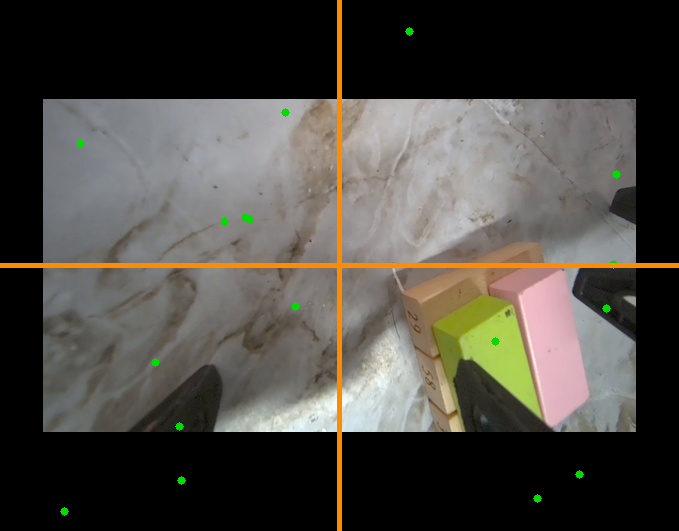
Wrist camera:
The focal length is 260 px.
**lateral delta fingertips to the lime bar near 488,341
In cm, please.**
6 centimetres to the right

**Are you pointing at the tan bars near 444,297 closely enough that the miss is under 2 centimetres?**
no

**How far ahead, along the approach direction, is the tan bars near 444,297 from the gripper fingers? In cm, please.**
3 centimetres

